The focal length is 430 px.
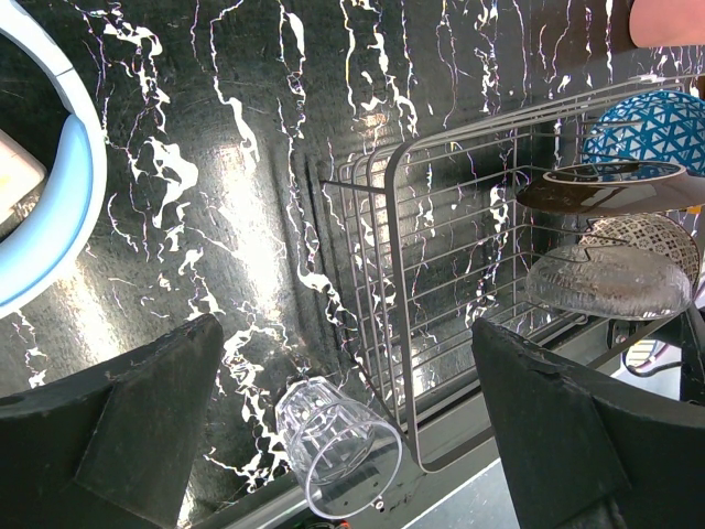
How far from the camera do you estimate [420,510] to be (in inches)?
20.26

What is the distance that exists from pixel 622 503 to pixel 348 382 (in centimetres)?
35.3

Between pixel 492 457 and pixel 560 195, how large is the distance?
372 mm

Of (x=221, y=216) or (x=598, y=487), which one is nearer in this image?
(x=598, y=487)

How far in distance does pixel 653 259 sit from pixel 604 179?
0.336 ft

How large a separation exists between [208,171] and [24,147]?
0.339ft

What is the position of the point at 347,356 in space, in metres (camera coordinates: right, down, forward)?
(-0.006, 0.082, 0.402)

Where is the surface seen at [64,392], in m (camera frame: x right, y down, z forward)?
(-0.053, 0.023, 0.077)

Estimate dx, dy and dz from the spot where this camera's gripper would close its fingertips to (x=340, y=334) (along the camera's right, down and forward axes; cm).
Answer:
(-1.0, 4.1, 24.3)

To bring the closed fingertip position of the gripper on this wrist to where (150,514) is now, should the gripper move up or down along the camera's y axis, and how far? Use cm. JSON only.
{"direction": "down", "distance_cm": 3.6}

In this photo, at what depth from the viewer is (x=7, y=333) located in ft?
0.863

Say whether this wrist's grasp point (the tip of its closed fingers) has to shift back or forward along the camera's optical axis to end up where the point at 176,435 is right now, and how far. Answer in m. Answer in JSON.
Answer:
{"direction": "back", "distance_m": 0.039}

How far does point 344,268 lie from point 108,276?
0.180m

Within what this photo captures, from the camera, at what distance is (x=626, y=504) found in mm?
69

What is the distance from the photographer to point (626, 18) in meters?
0.477

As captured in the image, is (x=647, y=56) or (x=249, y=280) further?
(x=647, y=56)

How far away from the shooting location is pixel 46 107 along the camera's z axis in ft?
0.800

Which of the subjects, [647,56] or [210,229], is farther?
[647,56]

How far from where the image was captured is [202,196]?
0.985 feet

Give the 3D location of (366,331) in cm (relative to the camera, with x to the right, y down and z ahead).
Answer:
(1.1, 5.9, 40.5)

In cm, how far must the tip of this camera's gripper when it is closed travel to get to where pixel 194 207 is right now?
19.6

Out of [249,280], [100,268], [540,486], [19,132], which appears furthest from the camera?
[249,280]

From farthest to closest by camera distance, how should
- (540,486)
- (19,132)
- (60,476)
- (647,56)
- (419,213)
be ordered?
1. (647,56)
2. (419,213)
3. (19,132)
4. (540,486)
5. (60,476)

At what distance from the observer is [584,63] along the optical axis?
0.462 metres

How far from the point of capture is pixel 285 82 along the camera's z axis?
30.9 centimetres

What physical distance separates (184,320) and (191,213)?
7.9cm

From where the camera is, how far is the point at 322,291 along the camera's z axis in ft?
1.215
